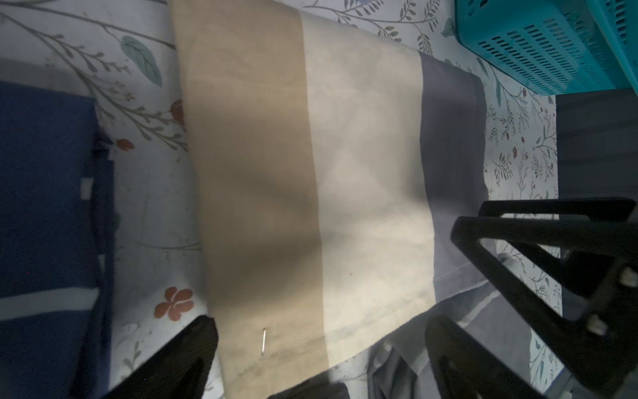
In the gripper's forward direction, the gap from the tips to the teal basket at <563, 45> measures 0.217 meters.
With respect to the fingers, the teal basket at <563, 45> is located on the right.
